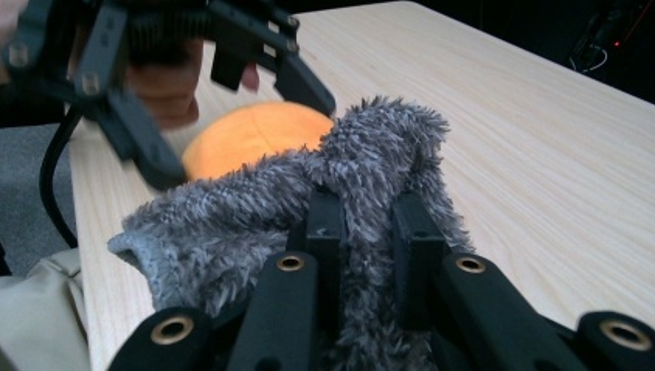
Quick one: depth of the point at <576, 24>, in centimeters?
about 132 cm

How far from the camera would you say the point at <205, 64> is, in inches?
about 16 in

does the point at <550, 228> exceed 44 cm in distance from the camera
no

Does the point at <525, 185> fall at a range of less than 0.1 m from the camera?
no

